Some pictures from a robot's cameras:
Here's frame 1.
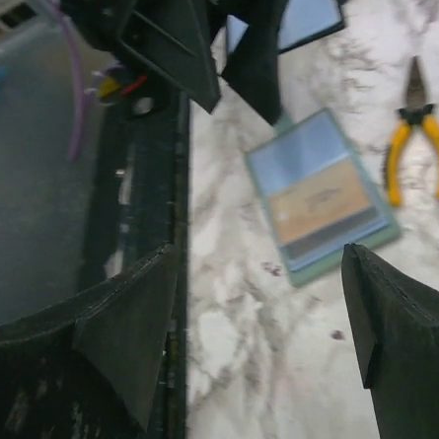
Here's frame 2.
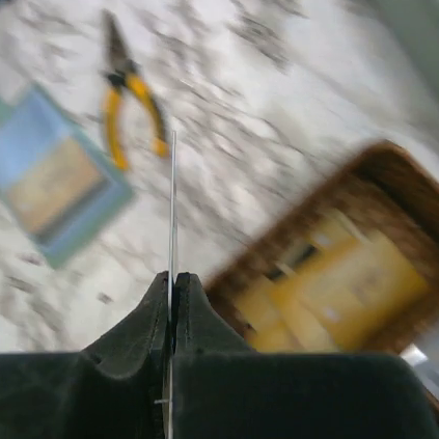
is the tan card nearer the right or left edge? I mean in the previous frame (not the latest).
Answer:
Right
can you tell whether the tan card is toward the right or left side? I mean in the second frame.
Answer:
Left
